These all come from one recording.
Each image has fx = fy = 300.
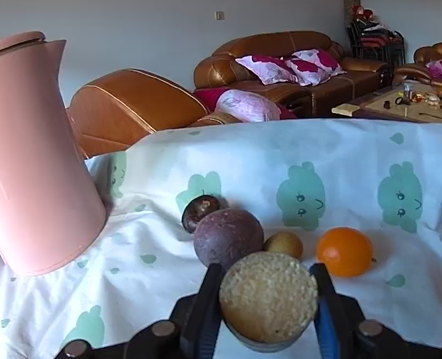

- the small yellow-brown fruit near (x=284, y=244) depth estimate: 0.205 metres
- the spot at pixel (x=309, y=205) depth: 0.259 metres
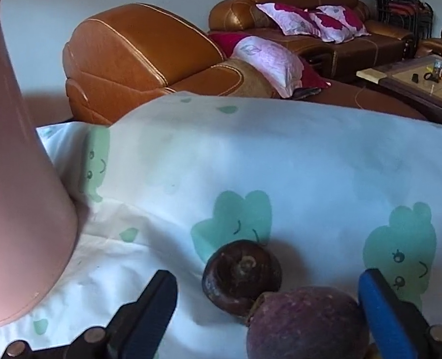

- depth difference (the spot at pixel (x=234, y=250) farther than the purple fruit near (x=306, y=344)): 0.056 metres
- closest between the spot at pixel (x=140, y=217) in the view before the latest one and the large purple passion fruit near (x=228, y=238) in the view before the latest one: the large purple passion fruit near (x=228, y=238) in the view before the latest one
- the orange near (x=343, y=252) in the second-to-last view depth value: 0.182 metres
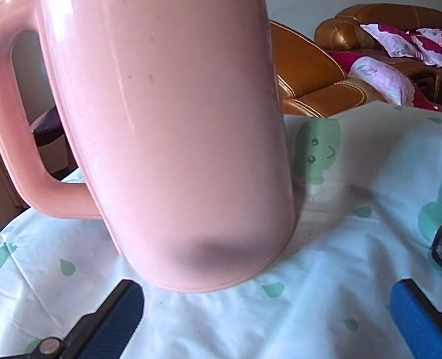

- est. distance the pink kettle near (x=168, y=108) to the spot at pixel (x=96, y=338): 0.094 metres
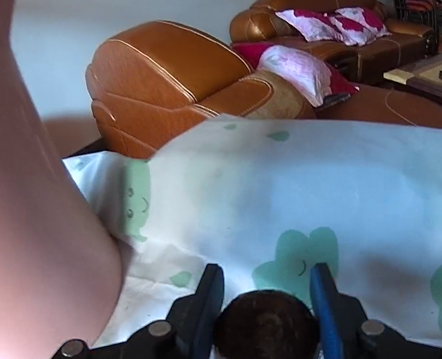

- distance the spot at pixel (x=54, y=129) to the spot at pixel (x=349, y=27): 2.384 metres
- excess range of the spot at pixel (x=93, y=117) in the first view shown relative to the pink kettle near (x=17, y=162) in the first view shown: 1.113 metres
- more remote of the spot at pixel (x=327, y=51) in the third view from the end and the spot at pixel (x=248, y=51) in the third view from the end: the spot at pixel (x=327, y=51) in the third view from the end
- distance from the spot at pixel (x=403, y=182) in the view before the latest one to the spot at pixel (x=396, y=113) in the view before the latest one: 0.062 metres
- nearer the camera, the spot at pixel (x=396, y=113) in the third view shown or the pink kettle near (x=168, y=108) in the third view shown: the pink kettle near (x=168, y=108) in the third view shown
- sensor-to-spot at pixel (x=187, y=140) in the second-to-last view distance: 0.136 metres
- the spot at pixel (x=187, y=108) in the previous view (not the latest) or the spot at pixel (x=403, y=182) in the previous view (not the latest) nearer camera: the spot at pixel (x=187, y=108) in the previous view (not the latest)
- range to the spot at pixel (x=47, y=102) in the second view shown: 1.792 metres
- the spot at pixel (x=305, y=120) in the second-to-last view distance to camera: 0.245 metres
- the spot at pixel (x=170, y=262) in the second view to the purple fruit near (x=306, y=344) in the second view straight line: 0.094 metres
